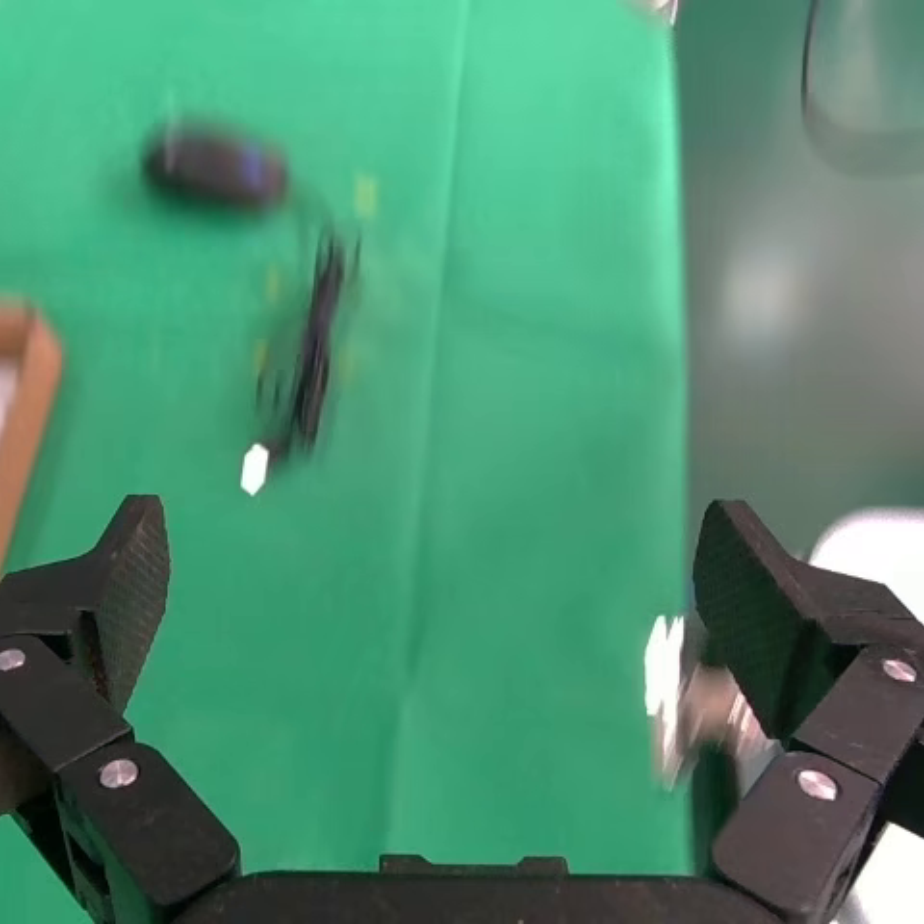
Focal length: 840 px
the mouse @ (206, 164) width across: 5.0 cm
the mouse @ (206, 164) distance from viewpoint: 55.8 cm
